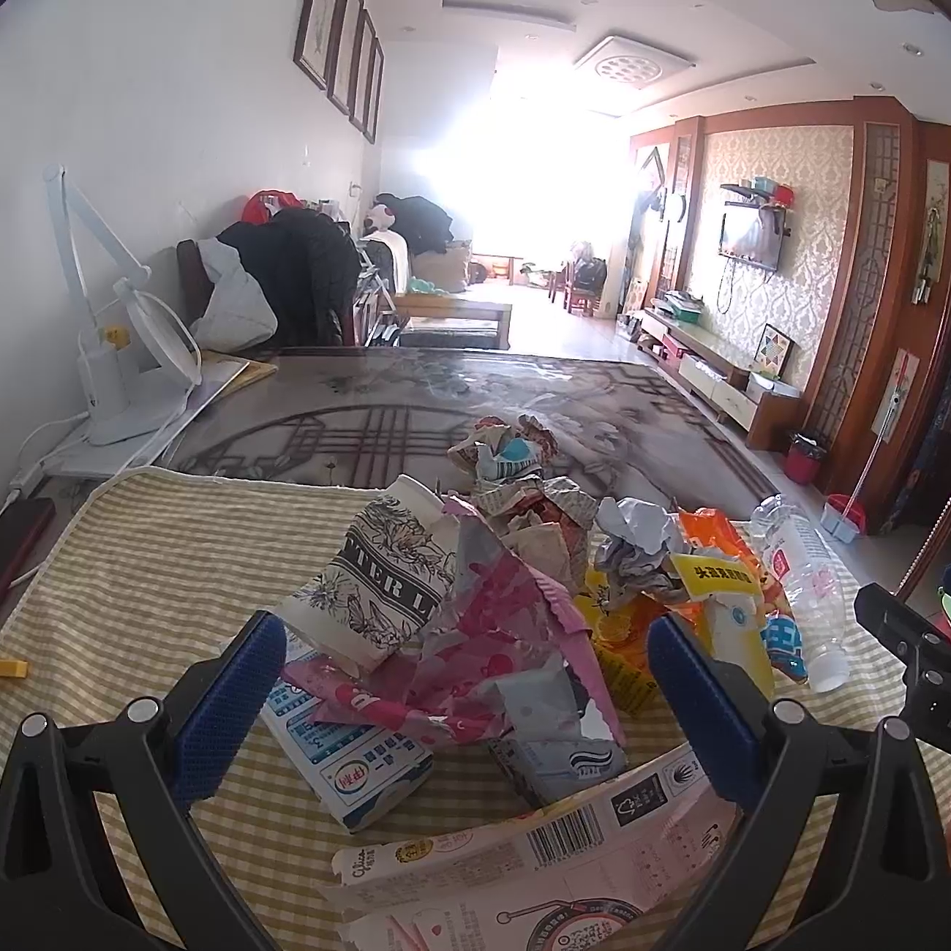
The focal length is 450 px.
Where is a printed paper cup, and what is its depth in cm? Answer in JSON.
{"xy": [380, 579], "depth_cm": 15.5}
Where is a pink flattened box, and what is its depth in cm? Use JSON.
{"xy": [540, 864], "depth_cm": 12.0}
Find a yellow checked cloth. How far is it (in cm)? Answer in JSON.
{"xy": [160, 557], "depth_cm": 27.3}
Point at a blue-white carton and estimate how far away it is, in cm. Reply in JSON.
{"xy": [350, 761], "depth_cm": 13.7}
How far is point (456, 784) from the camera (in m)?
0.18
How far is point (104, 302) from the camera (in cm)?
37.8
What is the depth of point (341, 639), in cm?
14.6
